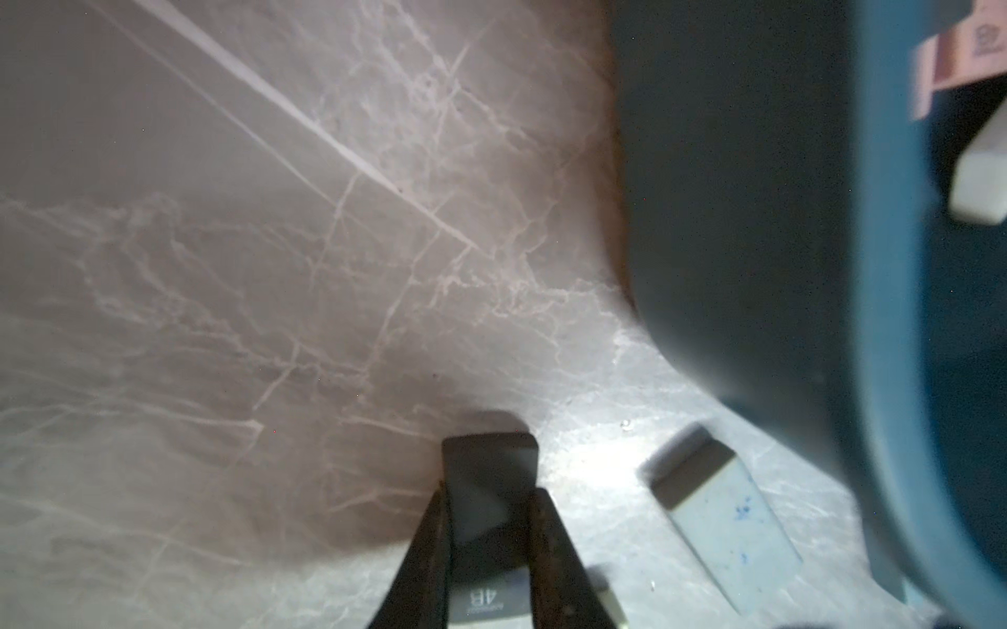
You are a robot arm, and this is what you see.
[request] For my lab report, what is the width of the pale blue-grey eraser at (x=719, y=523)? Reply in plain English.
[reply] I'd say 1.0 in.
[request] I need the actual distance from the pale blue-grey eraser at (x=719, y=523) to the dark eraser at (x=484, y=468), not the on-screen one. Reply in plain English.
[reply] They're about 2.7 in apart.
[request] the depth at the dark eraser at (x=484, y=468)? Reply in plain English.
[reply] 3.5 in, roughly.
